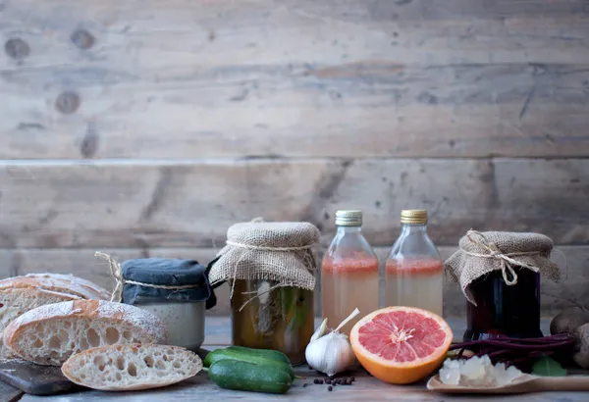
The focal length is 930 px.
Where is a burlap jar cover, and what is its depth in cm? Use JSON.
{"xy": [500, 257], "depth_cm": 109.9}
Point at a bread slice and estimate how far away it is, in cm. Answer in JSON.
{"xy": [132, 367], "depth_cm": 104.6}
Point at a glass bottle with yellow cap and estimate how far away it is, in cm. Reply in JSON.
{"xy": [348, 272], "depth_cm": 113.6}
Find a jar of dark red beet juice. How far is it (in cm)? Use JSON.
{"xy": [502, 281], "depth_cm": 111.2}
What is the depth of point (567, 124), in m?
1.389
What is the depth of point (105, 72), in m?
1.426
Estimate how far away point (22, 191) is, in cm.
143.5
